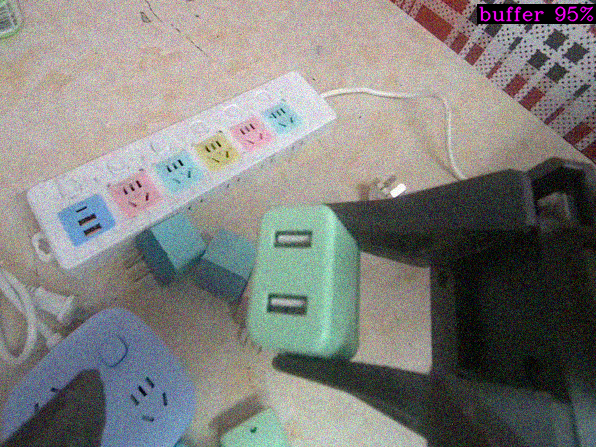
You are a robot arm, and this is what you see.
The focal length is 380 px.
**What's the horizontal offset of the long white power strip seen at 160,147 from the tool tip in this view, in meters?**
Looks like 0.09 m to the left.

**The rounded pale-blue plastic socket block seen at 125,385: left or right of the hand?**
Left, I think.

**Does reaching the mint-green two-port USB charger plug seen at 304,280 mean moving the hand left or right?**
Right.

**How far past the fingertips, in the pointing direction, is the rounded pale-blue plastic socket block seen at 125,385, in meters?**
Around 0.10 m to go.

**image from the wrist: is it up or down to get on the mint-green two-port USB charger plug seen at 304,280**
Head up to aim at the mint-green two-port USB charger plug seen at 304,280.

